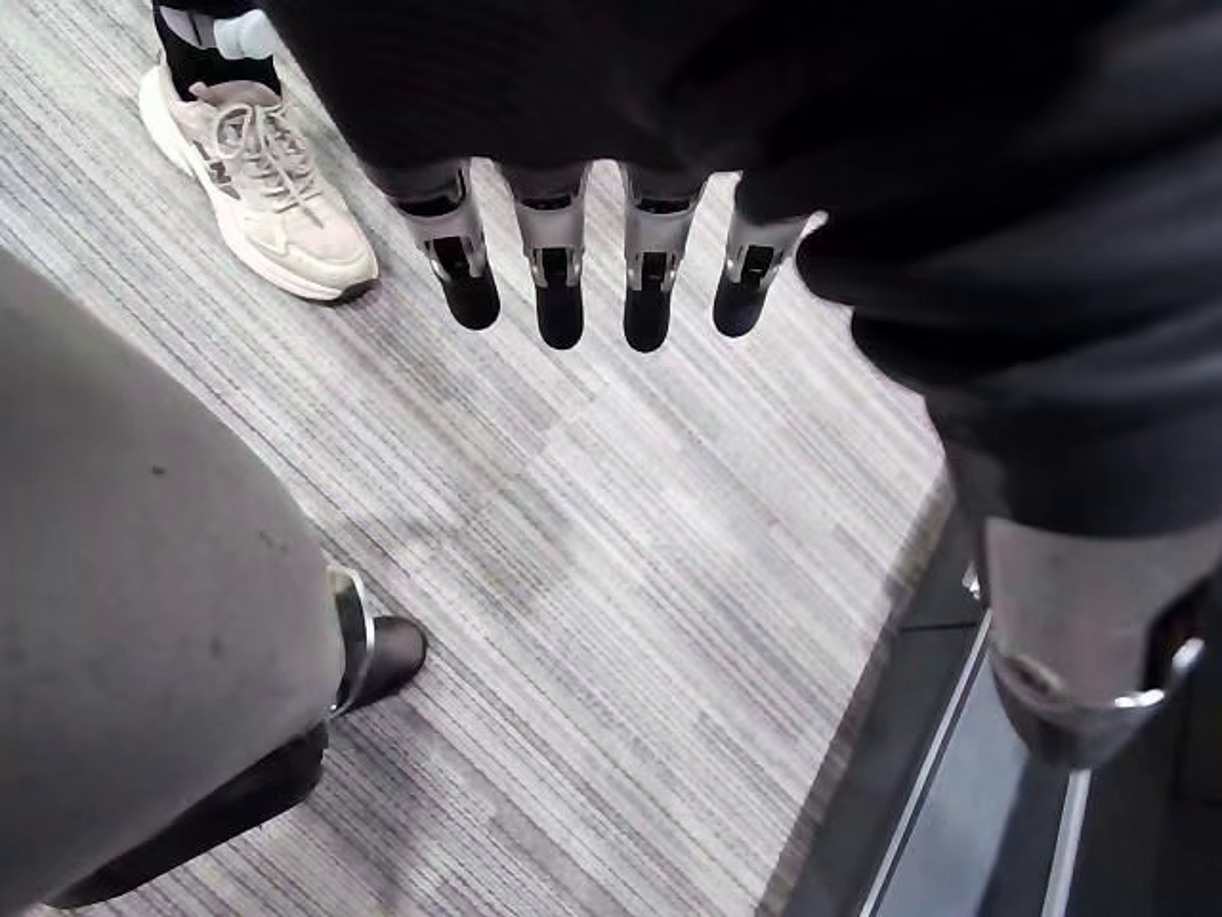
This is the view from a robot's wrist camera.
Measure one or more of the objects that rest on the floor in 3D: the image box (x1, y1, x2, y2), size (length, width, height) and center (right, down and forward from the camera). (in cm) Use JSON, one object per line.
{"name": "beige sneaker", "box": [139, 65, 378, 302], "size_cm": [26.4, 9.6, 9.1], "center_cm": [-33.1, -26.3, 55.2]}

